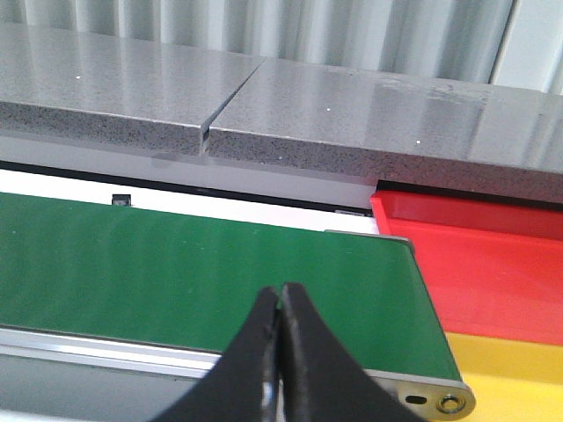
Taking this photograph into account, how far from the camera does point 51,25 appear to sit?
1084 mm

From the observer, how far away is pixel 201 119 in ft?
1.84

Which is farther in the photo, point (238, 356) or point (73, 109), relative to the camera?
point (73, 109)

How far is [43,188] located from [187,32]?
650mm

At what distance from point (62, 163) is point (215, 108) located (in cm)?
21.3

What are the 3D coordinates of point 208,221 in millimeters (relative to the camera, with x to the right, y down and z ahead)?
(-61, 18, 374)

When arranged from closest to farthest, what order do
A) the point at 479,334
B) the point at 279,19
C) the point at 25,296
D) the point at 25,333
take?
the point at 25,333 → the point at 25,296 → the point at 479,334 → the point at 279,19

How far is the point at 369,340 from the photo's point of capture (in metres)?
0.27

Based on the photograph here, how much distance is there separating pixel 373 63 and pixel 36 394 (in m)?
0.96

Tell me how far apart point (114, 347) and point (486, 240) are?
457 millimetres

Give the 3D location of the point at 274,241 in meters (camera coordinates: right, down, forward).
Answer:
(-0.004, 0.034, 0.358)

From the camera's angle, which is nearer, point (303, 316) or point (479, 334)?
point (303, 316)

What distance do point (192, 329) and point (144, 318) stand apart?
31 mm

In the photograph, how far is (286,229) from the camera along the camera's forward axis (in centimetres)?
37.5

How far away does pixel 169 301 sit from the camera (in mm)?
282

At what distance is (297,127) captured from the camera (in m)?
0.57

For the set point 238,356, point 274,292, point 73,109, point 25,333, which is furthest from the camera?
point 73,109

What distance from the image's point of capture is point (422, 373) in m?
0.25

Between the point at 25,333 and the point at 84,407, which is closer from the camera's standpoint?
the point at 25,333

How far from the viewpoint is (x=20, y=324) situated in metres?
0.25

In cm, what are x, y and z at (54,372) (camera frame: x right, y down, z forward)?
(-13.3, 10.2, 26.0)

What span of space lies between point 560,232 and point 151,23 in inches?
38.00

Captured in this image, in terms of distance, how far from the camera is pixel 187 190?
588mm
